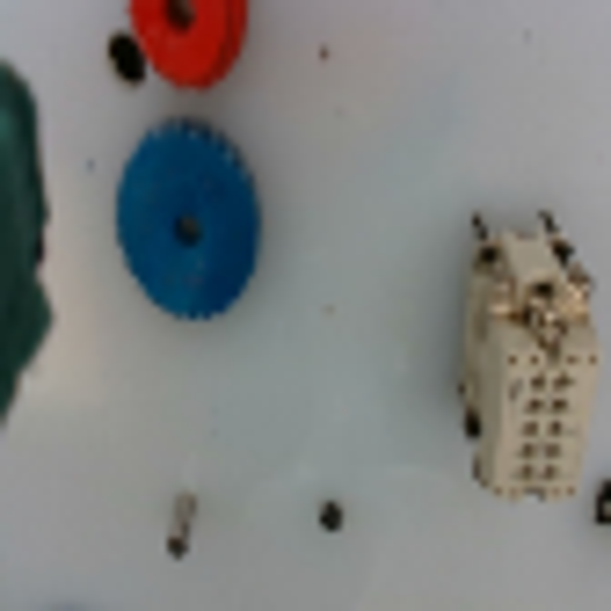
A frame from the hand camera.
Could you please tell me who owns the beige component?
Sorry, the photo can't show that.
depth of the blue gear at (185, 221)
13 inches
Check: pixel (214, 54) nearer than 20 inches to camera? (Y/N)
Y
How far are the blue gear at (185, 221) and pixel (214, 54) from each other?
4 inches
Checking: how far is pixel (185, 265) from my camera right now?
13 inches
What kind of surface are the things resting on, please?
A plain, pale greyish-white surface.
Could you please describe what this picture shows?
It is a blurry view of a blue gear, part of a round red piece, a beige block-like component with rows of small dark holes, a dark green object at the left edge, and a few small parts on a pale surface.
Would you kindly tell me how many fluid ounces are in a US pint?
There are 16 US fluid ounces in a US pint.
